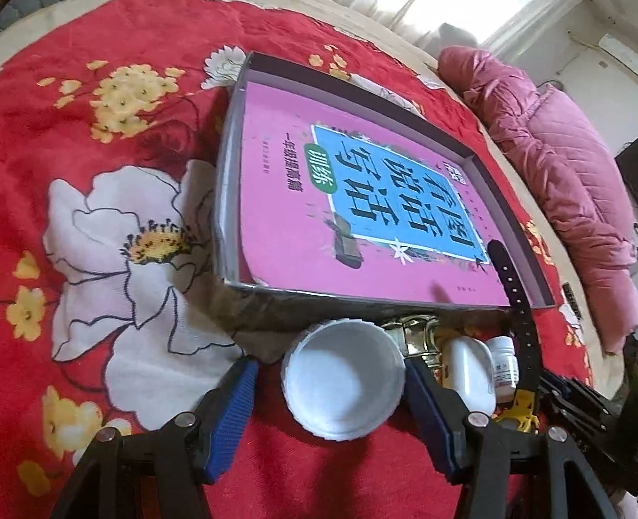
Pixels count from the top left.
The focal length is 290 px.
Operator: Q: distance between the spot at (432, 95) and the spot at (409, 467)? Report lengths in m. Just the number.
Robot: 0.669
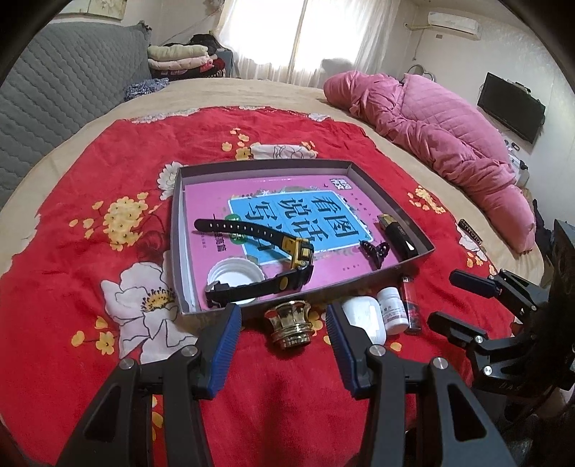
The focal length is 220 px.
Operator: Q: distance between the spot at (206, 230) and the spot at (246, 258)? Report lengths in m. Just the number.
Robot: 0.058
